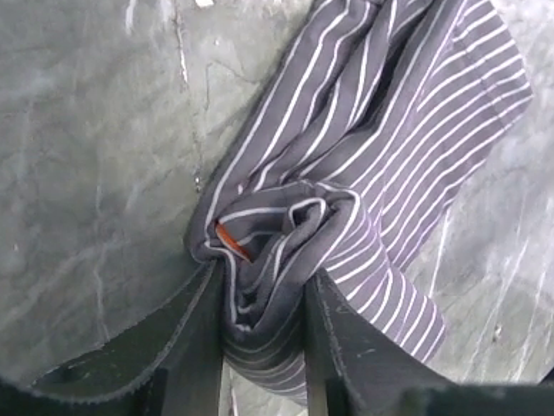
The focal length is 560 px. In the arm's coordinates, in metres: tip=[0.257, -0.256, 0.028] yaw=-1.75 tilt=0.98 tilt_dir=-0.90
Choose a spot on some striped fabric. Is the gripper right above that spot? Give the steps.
Striped fabric: pixel (391, 97)
Going straight down, the gripper lands at: (267, 274)
Error right in the picture ~ 0.049 m
Error up in the picture ~ 0.047 m
Picture right, in the arm's axes = (cos(yaw), sin(yaw)) = (cos(-1.75), sin(-1.75)) = (-0.178, -0.984)
Picture up, in the arm's axes = (-sin(yaw), cos(yaw)) = (0.984, -0.178)
Move = error right * picture right + error up * picture up = 0.049 * (-0.178, -0.984) + 0.047 * (0.984, -0.178) = (0.038, -0.057) m
Target = tip + move = (0.257, -0.256) + (0.038, -0.057) = (0.295, -0.313) m
Length of the move = sqrt(0.038**2 + (-0.057)**2) = 0.069 m
Lined up (within 0.02 m)? 0.069 >= 0.02, so no
